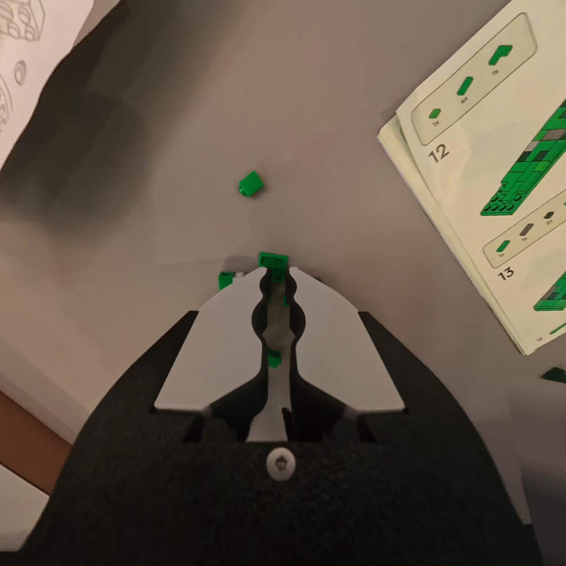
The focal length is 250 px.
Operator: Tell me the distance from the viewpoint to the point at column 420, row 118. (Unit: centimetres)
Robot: 12.0
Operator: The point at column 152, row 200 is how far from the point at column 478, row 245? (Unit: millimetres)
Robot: 179
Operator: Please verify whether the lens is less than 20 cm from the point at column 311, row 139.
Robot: Yes
